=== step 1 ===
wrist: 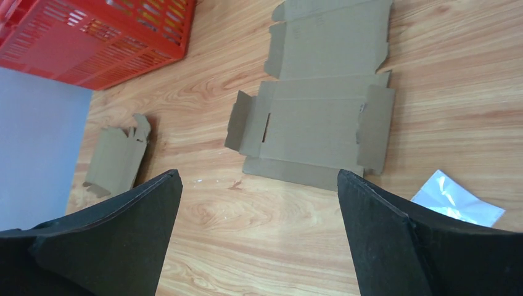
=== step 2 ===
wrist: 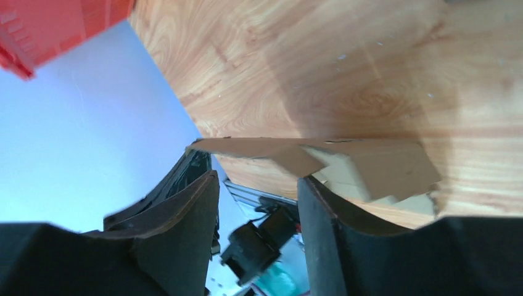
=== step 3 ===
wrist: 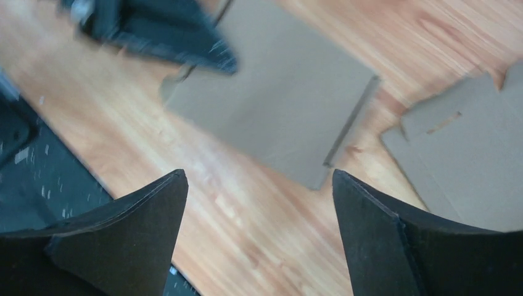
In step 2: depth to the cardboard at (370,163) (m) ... 0.186
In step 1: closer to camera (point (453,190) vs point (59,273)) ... point (59,273)
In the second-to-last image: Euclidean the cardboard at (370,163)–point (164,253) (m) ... 0.159
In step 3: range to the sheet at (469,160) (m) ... 0.253
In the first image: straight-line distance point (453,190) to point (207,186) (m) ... 0.291
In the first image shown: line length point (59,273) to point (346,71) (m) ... 0.291
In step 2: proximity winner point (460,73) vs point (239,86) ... point (460,73)
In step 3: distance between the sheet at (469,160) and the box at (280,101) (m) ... 0.200
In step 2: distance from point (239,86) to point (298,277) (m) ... 0.618
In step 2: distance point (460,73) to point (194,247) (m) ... 0.195
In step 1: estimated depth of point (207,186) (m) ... 0.385
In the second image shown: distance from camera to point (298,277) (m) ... 0.772
